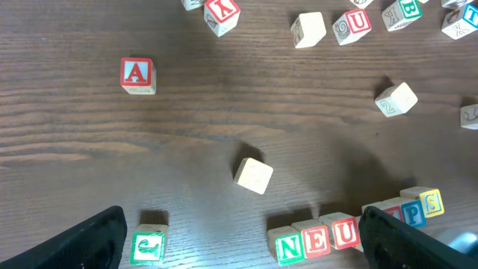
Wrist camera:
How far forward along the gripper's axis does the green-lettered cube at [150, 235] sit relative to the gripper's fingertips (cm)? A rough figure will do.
9 centimeters
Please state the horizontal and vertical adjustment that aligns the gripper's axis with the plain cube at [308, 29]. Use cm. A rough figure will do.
8 centimeters to the right, 6 centimeters up
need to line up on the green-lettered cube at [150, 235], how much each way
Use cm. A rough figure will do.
9 centimeters to the left, 12 centimeters down
